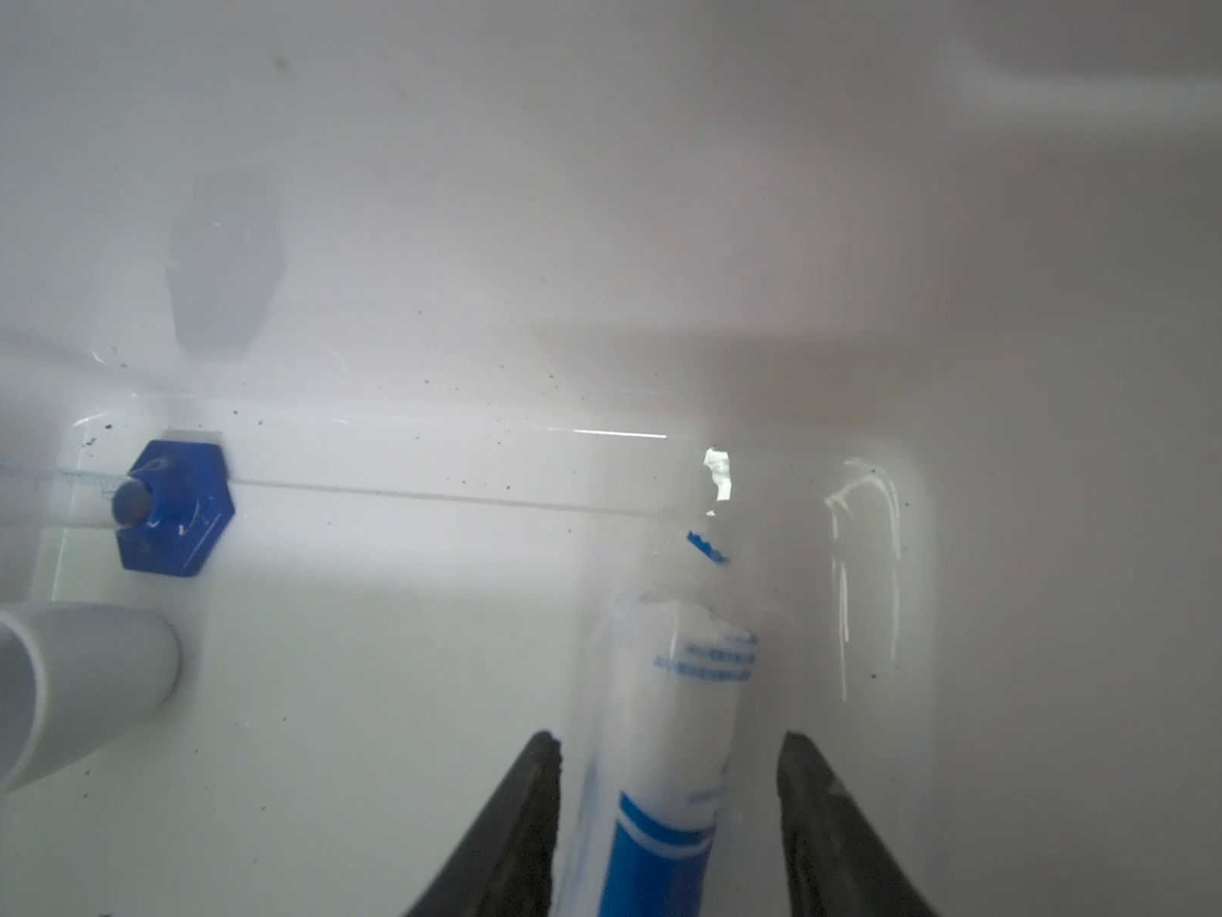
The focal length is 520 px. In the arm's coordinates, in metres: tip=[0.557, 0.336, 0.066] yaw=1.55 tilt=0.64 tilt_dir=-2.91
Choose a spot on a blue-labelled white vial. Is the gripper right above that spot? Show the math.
Blue-labelled white vial: pixel (678, 715)
Spot straight below the gripper: (662, 743)
Error right in the picture ~ 0.003 m
Error up in the picture ~ 0.005 m
Picture right, in the arm's axes = (cos(yaw), sin(yaw)) = (cos(1.55), sin(1.55)) = (0.021, 1.000)
Picture up, in the arm's axes = (-sin(yaw), cos(yaw)) = (-1.000, 0.021)
Move = error right * picture right + error up * picture up = 0.003 * (0.021, 1.000) + 0.005 * (-1.000, 0.021) = (-0.005, 0.003) m
Goal = tip + move = (0.557, 0.336) + (-0.005, 0.003) = (0.552, 0.339) m
Length of the move = sqrt((-0.005)**2 + 0.003**2) = 0.006 m
Lined up (within 0.02 m)? 0.006 < 0.02, so yes
